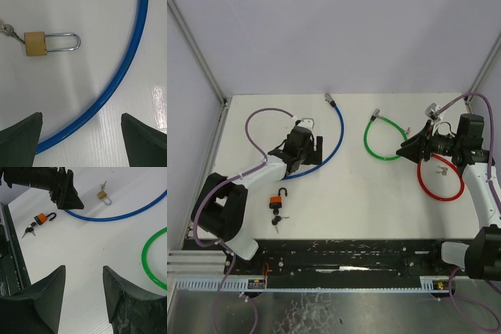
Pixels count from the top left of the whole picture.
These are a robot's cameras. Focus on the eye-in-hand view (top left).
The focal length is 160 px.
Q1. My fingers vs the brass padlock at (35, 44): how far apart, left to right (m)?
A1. 0.061 m left.

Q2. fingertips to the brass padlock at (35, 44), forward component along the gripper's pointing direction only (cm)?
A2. 10.1 cm.

